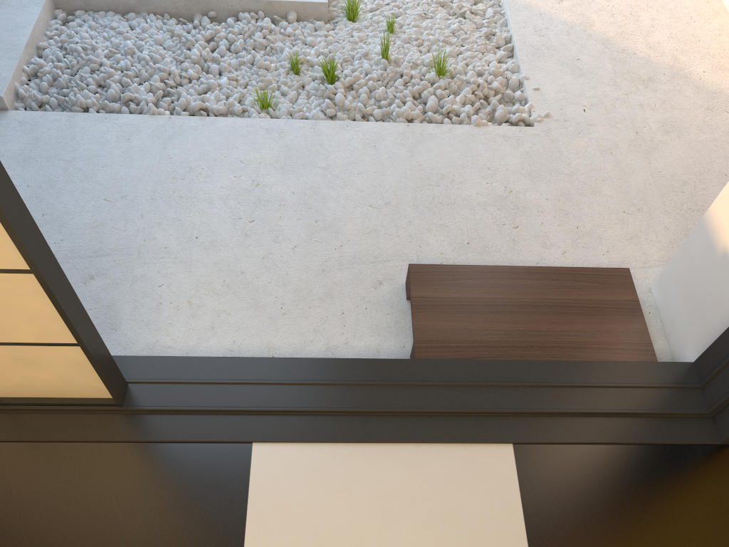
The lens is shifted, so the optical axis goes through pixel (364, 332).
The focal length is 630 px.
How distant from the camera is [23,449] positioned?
5.05 feet

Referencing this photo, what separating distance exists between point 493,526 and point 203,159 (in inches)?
63.7

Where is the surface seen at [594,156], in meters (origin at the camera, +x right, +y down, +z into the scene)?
(0.88, -0.68, 2.41)

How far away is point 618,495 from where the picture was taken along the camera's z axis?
5.11 feet

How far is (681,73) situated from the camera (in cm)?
272

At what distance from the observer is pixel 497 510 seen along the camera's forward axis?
4.99 ft

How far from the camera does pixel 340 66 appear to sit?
2638 millimetres

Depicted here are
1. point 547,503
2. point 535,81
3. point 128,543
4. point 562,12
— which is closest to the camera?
point 128,543

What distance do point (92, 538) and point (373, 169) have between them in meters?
1.53

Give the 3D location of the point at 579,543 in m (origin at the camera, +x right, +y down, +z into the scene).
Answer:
(0.51, 0.50, 1.49)

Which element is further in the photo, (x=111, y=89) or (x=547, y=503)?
(x=111, y=89)

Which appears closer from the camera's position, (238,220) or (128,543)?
(128,543)

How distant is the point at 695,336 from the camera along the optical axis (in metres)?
1.82

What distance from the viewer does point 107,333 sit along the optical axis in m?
1.88

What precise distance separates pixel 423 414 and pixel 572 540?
466 millimetres

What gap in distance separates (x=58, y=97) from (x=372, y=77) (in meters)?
1.23

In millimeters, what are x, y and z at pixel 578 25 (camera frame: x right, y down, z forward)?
(980, -1409, 2879)

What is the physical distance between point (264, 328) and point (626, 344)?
1075mm

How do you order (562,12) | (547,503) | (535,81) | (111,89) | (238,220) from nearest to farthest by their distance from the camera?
(547,503) → (238,220) → (111,89) → (535,81) → (562,12)

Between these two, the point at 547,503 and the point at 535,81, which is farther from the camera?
the point at 535,81

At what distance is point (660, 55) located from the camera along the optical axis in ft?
9.13

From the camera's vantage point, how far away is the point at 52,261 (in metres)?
1.18

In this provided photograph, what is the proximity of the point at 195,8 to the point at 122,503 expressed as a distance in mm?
2253
